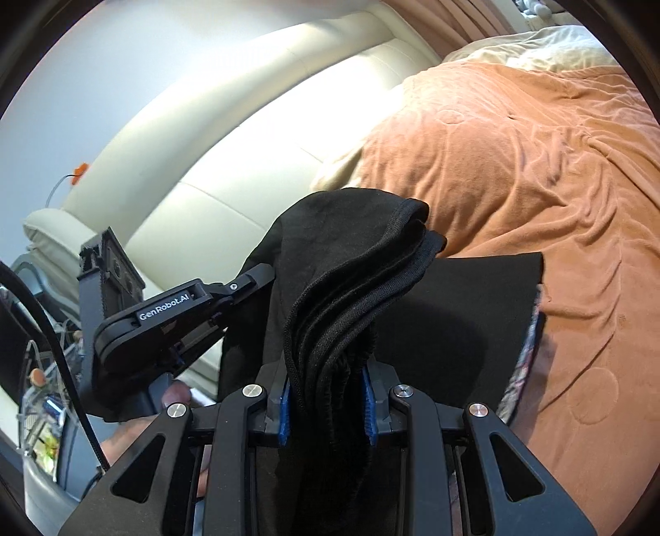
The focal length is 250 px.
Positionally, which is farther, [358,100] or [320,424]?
[358,100]

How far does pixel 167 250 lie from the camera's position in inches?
19.07

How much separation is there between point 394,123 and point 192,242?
45.6cm

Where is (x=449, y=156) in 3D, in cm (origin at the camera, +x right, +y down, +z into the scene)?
(17.1, -17.8, 30.7)

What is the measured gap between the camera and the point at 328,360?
83mm

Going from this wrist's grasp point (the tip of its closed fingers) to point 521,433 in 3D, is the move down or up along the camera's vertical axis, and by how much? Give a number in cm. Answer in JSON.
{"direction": "down", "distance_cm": 7.7}

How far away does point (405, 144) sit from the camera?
0.346 meters

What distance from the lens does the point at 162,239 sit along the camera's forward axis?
48.1 cm

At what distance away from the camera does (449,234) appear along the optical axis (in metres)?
0.307

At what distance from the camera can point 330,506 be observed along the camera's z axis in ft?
0.303

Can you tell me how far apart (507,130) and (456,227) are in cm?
21.3

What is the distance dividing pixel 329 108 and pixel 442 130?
45.0 centimetres

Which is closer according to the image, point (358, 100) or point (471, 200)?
point (471, 200)

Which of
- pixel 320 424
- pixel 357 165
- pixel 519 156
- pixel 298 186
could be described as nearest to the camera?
pixel 320 424

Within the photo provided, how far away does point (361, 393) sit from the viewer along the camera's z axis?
0.300 ft

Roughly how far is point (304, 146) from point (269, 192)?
6.46 inches

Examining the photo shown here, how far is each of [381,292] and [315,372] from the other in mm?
34

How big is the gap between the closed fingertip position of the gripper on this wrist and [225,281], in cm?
44.1

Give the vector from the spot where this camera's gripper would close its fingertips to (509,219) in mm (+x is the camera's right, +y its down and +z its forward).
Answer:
(217, -115, 124)

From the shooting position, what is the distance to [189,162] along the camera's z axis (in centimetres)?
51.2

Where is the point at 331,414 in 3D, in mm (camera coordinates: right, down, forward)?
(2, 46, 86)

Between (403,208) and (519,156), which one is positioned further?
(519,156)

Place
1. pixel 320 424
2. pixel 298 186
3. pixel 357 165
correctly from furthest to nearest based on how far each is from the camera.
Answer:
pixel 298 186 > pixel 357 165 > pixel 320 424

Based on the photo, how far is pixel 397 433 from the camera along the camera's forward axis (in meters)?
0.067

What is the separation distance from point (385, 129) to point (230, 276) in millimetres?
410

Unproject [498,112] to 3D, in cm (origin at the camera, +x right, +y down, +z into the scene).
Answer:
(32.0, -32.1, 33.2)

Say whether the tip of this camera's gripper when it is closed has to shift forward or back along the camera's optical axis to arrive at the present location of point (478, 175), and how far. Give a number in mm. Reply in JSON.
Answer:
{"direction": "forward", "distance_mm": 152}
